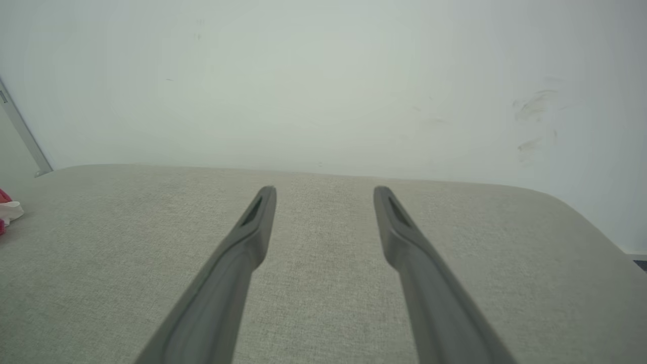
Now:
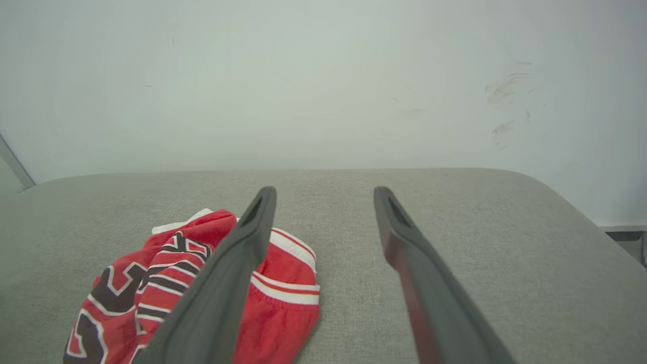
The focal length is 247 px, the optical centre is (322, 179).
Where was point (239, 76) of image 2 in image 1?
[262, 75]
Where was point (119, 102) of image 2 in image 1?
[141, 94]
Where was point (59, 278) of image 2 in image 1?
[73, 268]
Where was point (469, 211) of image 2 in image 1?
[495, 231]
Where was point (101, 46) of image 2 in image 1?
[128, 37]
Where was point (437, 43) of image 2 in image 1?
[467, 54]
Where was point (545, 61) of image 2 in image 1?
[576, 80]
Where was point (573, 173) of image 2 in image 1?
[596, 196]
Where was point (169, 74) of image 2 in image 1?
[192, 69]
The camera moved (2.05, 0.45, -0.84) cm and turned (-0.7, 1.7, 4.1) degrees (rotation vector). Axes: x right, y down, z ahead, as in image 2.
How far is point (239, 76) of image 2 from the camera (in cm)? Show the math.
Same point in image 1: (262, 75)
Lens distortion: small
Corrected for the turn = (262, 75) rotated by (0.7, -1.7, -4.1) degrees = (246, 75)
Parallax in x = 246 - 239 = 7 px, too small to triangulate
Depth ≈ 57.5 cm
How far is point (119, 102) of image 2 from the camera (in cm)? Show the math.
Same point in image 1: (141, 94)
Lens distortion: small
Corrected for the turn = (141, 94) rotated by (0.7, -1.7, -4.1) degrees = (123, 102)
Parallax in x = 123 - 119 = 4 px, too small to triangulate
Depth ≈ 63.4 cm
